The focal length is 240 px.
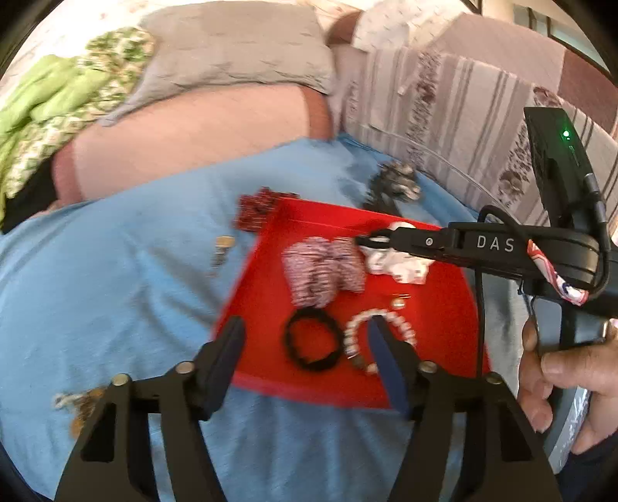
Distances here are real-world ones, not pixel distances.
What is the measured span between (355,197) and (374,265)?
7.62 inches

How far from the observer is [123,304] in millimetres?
207

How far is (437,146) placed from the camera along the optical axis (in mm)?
432

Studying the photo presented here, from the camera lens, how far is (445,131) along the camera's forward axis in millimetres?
399

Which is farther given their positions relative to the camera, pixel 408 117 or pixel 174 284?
pixel 408 117

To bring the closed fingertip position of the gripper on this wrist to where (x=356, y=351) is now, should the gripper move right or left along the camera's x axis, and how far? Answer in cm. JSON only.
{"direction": "right", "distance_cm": 4.2}

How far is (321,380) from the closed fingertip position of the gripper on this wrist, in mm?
79

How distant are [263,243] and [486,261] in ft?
0.72

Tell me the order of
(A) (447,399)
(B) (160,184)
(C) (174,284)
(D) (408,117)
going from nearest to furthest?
(A) (447,399)
(C) (174,284)
(B) (160,184)
(D) (408,117)

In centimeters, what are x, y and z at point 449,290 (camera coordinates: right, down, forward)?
(17.0, 3.9, 24.5)

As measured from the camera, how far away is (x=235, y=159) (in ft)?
1.71

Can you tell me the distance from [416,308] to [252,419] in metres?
0.19

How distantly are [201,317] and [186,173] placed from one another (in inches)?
15.02

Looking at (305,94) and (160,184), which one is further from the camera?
(305,94)

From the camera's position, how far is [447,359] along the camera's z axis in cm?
18.7

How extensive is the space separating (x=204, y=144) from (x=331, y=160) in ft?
1.01

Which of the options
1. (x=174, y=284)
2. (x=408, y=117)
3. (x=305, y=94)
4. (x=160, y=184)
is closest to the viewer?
(x=174, y=284)

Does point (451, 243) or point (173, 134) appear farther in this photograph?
point (173, 134)

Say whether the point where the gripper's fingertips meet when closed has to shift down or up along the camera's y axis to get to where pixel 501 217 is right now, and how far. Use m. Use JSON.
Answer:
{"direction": "up", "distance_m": 0.053}

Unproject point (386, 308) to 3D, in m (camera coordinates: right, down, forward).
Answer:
(0.081, 0.051, 0.230)

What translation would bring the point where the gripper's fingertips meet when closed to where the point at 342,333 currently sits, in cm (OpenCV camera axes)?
(3.1, 3.1, 6.8)

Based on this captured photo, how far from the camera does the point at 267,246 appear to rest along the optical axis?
0.28 meters

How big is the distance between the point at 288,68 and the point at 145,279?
621mm

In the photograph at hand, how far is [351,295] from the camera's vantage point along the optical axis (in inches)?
9.39

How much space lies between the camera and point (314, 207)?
1.027ft

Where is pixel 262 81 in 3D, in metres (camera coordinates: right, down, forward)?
(-0.119, -0.471, 0.498)

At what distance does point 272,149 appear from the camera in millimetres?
574
